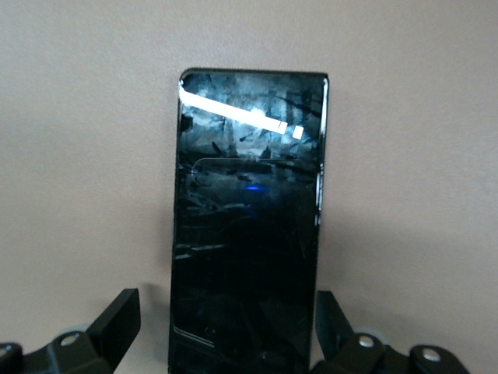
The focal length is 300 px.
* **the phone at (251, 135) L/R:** right
